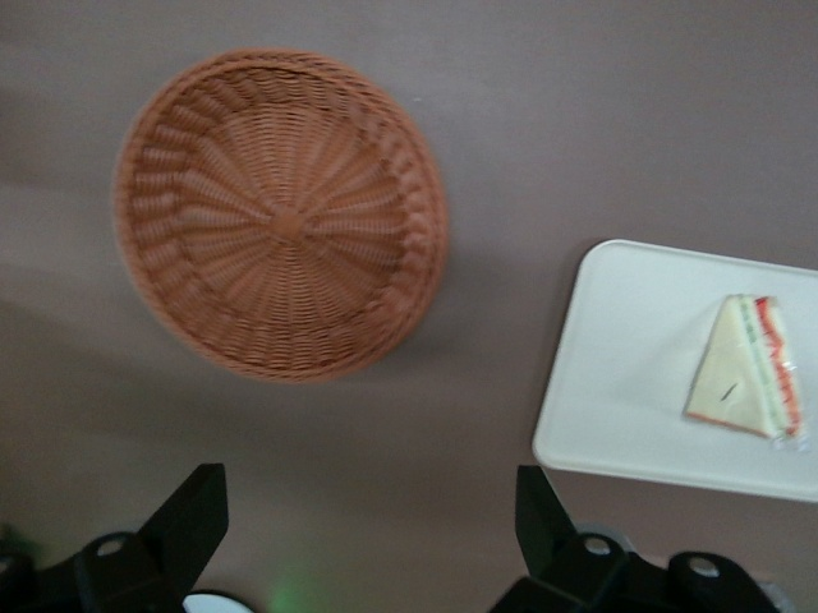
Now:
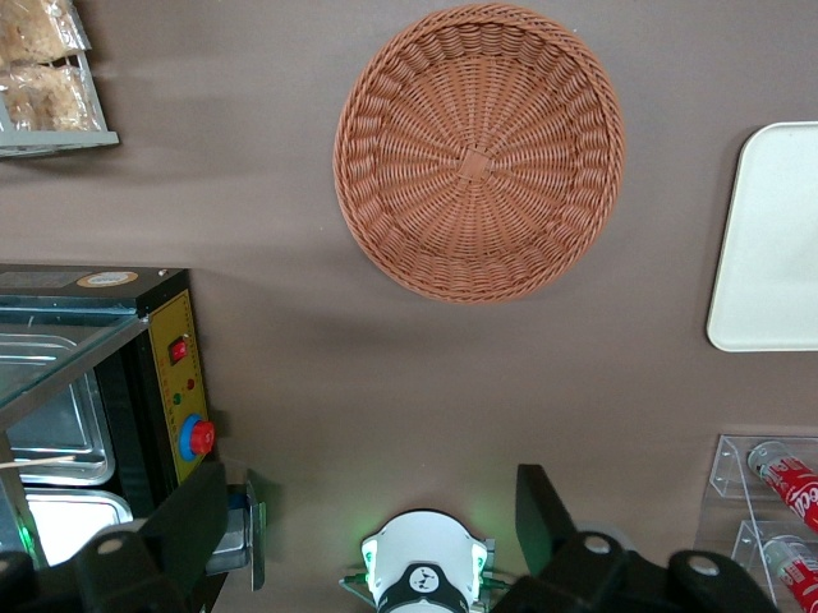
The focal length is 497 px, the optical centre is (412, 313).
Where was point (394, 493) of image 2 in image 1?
hidden
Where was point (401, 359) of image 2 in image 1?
[199, 423]
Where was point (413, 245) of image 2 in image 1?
[215, 301]
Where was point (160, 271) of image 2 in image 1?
out of view
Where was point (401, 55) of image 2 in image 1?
[202, 88]
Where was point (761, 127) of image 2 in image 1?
[603, 240]
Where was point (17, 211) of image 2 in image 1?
out of view
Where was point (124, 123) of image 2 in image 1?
out of view
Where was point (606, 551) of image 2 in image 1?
on the gripper
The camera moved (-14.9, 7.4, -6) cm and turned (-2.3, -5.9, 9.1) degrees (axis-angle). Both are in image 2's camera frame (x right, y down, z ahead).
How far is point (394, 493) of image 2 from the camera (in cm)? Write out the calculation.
In image 1: hidden, so can't triangulate
Estimated depth ≈ 72.7 cm
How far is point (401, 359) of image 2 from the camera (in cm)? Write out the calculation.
In image 1: (199, 423)
Lens distortion: small
Corrected for the turn = (199, 423) rotated by (2.3, 5.9, -9.1) degrees = (276, 426)
Disparity in x = 276 - 401 = -125 px
Pixels from centre = 276 - 412 = -136 px
Depth = (focal length * move right - pixels from centre * move ahead) / disparity = (497 * (-14.9) - (-136) * (-6)) / (-125) = (-7405.3 - 816) / (-125) = -8221.3 / (-125) = 65.8 cm
